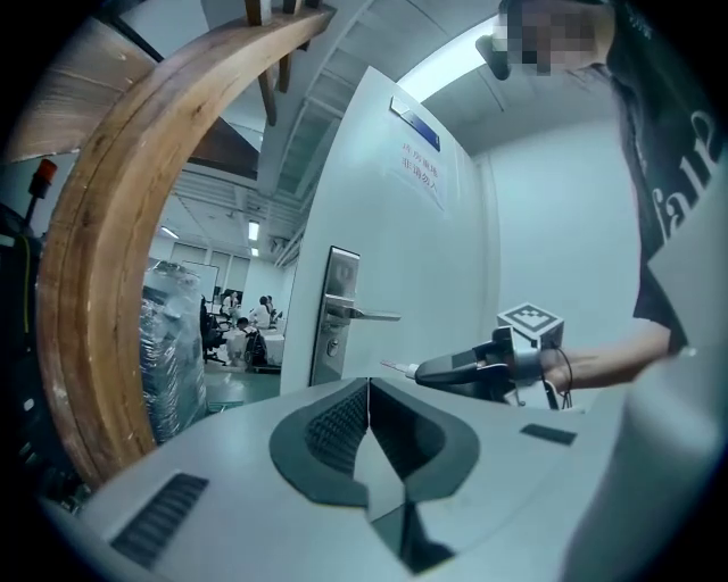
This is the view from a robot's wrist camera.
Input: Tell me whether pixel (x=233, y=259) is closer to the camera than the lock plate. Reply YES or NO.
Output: NO.
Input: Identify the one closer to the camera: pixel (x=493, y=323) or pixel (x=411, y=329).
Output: pixel (x=411, y=329)
